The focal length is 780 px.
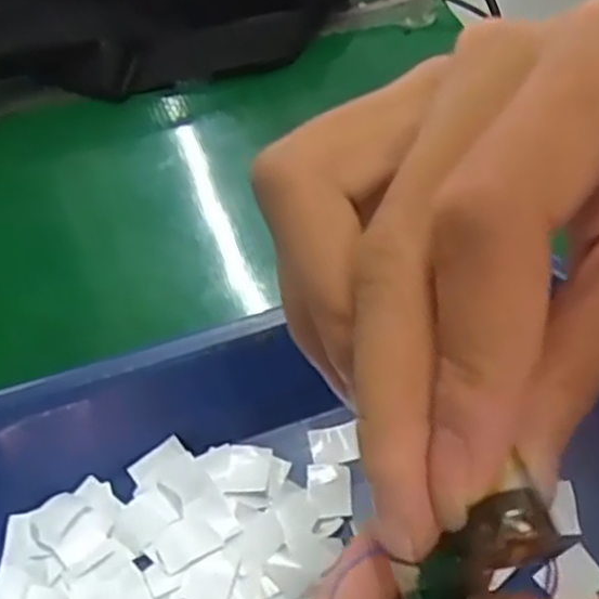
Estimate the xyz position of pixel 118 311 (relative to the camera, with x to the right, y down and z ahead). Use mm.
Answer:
(-77, 5, 343)

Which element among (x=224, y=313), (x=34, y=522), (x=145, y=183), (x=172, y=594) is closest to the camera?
(x=172, y=594)

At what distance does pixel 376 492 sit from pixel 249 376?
0.510ft

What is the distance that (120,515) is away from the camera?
0.884 feet

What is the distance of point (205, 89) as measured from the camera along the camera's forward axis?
433 millimetres

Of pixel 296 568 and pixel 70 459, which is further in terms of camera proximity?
pixel 70 459

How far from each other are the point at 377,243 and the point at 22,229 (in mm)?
282

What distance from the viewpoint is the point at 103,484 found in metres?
0.28

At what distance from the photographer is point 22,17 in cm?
42.7

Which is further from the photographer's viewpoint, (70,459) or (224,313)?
(224,313)

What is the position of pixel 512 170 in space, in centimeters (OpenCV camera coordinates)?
(3.3, -2.0, 11.7)

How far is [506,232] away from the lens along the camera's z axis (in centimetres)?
11.4

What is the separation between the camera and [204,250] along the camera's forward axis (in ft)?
1.15

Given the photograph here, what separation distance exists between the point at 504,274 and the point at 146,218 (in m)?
0.28

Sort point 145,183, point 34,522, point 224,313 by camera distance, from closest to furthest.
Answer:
point 34,522 → point 224,313 → point 145,183

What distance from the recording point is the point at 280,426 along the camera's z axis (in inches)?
11.37

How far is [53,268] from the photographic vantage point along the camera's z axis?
36.0 cm

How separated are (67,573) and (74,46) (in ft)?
0.94

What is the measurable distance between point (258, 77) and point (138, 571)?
277 millimetres

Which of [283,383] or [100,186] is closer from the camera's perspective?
[283,383]

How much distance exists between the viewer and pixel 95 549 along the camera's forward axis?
264 millimetres

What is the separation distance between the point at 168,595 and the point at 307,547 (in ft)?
0.15

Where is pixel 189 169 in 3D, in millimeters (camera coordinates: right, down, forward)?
(-52, -63, 385)
